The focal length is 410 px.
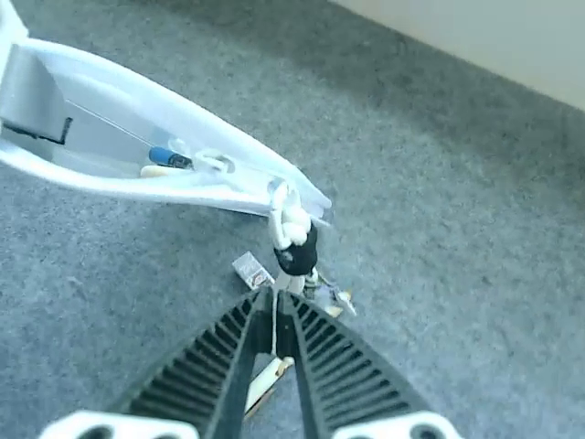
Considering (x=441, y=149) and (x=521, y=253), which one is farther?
(x=441, y=149)

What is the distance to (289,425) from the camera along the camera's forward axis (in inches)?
10.16

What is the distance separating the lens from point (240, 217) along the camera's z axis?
1.084 ft

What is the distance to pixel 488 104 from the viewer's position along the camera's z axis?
0.388 meters

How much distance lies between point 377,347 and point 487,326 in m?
0.080

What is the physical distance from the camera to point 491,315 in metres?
0.292

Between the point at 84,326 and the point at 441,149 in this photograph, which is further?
the point at 441,149

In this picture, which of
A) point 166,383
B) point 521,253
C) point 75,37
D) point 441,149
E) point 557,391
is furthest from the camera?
point 75,37

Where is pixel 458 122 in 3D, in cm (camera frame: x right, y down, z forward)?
(14.1, -8.9, 37.8)

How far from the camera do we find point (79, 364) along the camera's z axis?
278mm

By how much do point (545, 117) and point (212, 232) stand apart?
31.6 cm

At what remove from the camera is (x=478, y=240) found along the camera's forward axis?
0.320 m

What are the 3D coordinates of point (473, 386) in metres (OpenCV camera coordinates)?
(0.110, 0.108, 0.269)

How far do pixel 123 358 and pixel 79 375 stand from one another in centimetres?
3.0

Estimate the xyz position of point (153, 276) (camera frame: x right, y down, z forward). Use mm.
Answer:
(-112, 42, 307)

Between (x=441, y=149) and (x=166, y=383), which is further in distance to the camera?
(x=441, y=149)

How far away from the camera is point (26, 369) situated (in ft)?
0.906

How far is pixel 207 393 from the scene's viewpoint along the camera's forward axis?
3.41 inches

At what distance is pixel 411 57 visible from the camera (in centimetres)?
41.9

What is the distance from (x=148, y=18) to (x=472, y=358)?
17.86 inches

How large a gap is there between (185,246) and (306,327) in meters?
0.227

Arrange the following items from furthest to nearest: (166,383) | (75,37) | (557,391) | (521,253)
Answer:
1. (75,37)
2. (521,253)
3. (557,391)
4. (166,383)

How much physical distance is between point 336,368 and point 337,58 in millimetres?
381
